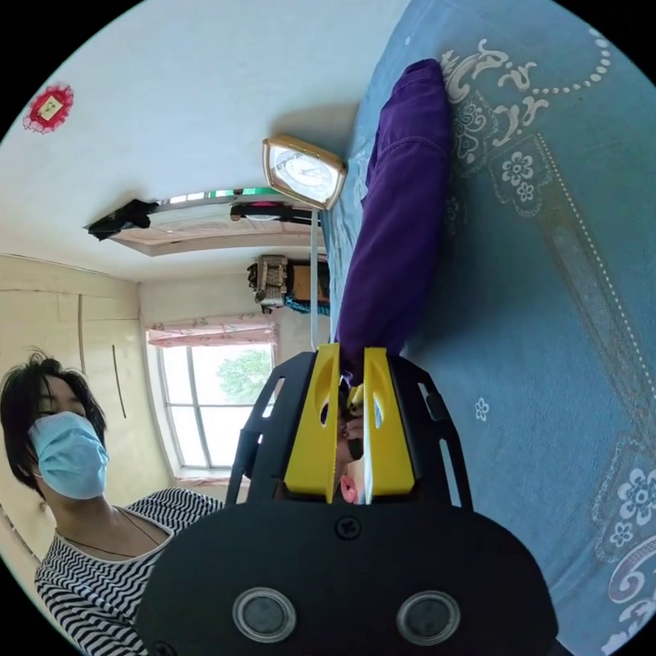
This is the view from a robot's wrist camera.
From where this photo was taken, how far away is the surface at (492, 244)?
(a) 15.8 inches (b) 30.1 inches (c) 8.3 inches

c

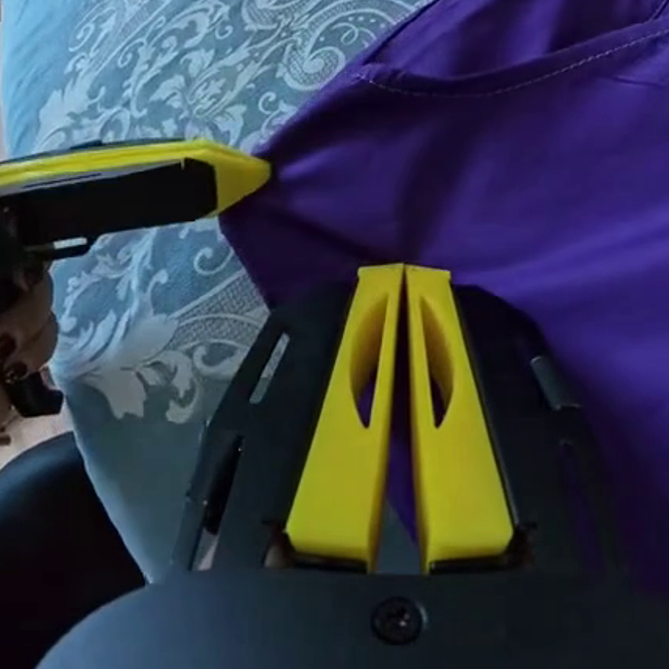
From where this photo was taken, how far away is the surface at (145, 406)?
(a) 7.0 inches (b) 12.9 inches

b

